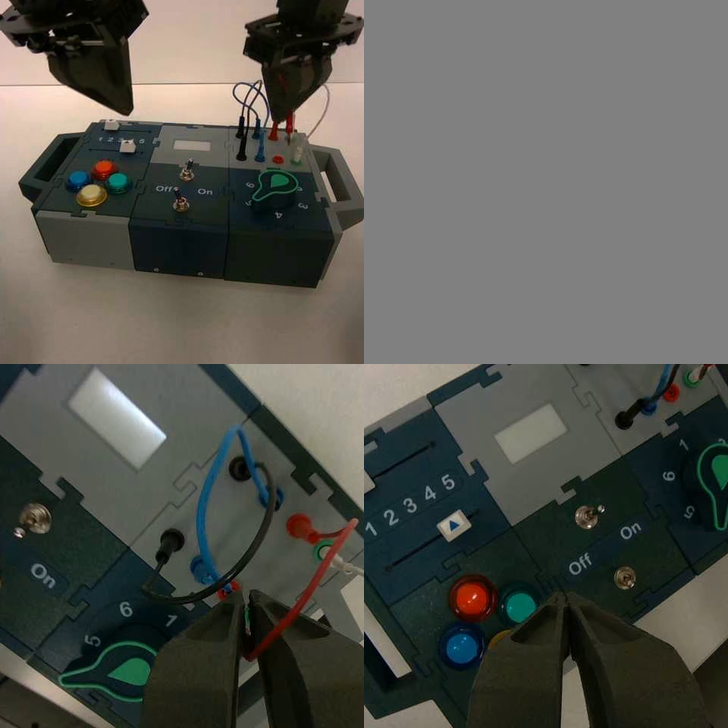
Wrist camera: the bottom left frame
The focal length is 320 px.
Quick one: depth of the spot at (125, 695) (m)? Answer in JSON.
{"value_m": 0.197}

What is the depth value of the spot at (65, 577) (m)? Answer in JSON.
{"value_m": 0.204}

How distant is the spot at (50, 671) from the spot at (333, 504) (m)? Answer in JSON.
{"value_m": 0.207}

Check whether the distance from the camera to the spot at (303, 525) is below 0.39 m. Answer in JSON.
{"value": true}

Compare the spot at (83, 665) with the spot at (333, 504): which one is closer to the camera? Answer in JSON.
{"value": "spot at (333, 504)"}

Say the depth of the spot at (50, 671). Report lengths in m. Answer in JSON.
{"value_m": 0.224}

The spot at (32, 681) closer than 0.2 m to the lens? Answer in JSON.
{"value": false}

